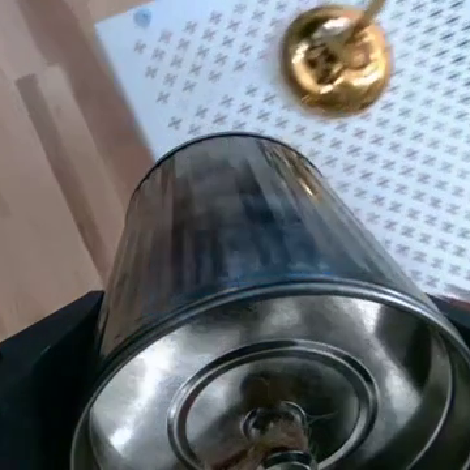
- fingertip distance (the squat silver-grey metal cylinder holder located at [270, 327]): 3.4 cm
